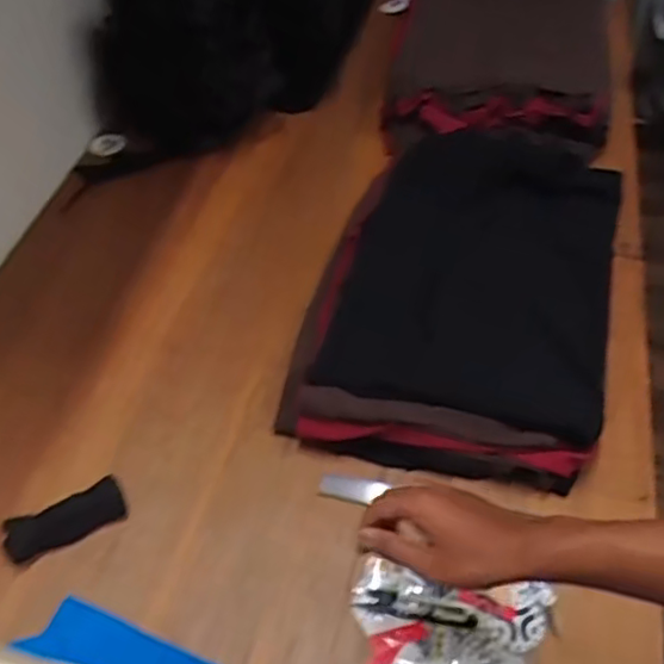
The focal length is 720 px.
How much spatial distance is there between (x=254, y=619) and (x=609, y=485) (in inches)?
16.17

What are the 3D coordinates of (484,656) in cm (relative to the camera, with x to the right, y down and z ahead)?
(14.6, 30.9, 68.1)

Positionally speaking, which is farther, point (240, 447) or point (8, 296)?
point (8, 296)

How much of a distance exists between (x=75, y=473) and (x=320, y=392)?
0.929 ft

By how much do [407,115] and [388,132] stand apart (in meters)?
0.043

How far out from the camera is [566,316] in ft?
2.982

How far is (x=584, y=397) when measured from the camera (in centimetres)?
83.2

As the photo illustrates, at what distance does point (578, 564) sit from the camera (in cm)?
49.5

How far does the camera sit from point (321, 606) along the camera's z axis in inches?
28.00

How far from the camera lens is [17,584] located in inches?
28.85

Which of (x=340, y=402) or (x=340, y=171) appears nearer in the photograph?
(x=340, y=402)

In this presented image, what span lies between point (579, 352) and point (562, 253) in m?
0.163

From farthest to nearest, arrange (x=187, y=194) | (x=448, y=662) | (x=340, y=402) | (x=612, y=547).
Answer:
(x=187, y=194) > (x=340, y=402) > (x=448, y=662) > (x=612, y=547)

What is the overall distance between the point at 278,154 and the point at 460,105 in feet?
0.972

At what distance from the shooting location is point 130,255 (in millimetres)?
1036

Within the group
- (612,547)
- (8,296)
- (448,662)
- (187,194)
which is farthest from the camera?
(187,194)

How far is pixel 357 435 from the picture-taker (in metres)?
0.788

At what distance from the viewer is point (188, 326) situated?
37.29 inches

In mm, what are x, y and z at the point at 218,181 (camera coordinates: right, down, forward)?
(-177, -234, 1118)

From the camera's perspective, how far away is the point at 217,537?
74.5 cm

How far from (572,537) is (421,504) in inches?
4.54

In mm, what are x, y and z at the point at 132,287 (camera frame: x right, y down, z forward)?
(-287, -64, 1032)
